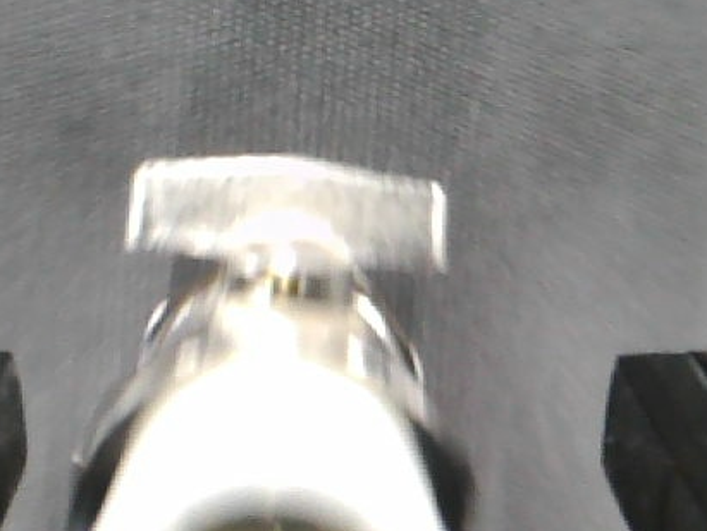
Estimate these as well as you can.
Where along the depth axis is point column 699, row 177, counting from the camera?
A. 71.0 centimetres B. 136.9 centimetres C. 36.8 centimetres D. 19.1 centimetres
D. 19.1 centimetres
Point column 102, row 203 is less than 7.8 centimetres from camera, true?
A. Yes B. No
B. No
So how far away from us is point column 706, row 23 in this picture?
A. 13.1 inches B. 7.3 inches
B. 7.3 inches
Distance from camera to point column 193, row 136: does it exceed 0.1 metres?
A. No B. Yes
B. Yes
